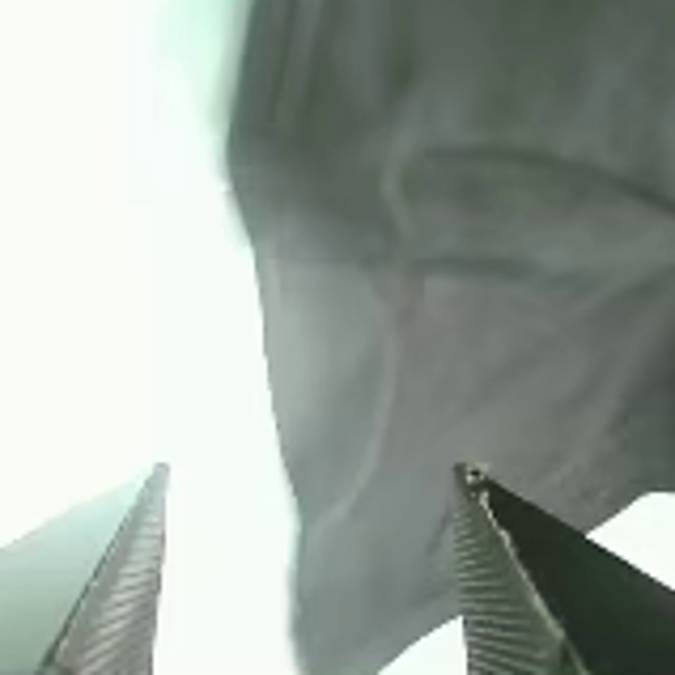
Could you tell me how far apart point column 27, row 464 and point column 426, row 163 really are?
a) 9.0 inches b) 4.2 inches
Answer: b)
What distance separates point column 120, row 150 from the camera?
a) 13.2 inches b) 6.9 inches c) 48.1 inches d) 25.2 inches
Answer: b)
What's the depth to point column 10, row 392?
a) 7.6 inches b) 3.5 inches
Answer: a)
